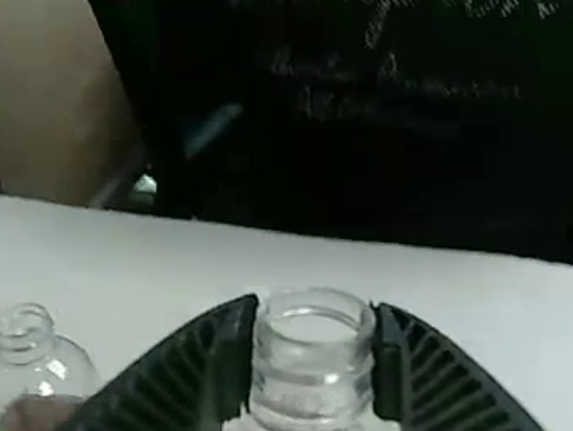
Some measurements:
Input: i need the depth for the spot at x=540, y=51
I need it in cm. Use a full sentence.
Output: The camera is separated from the spot at x=540, y=51 by 49.1 cm.
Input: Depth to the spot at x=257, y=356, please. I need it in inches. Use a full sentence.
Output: The z-distance from the camera to the spot at x=257, y=356 is 5.1 in.
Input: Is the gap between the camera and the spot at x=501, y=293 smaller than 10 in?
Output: no
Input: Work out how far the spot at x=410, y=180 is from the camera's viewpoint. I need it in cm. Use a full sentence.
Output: Along the camera's viewing axis, the spot at x=410, y=180 is 59.3 cm out.
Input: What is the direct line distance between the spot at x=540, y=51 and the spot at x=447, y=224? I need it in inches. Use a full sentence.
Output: In the real scene, the spot at x=540, y=51 and the spot at x=447, y=224 are separated by 6.8 in, point to point.
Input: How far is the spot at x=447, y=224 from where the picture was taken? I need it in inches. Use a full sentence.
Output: The spot at x=447, y=224 sits 24.2 in from the camera.
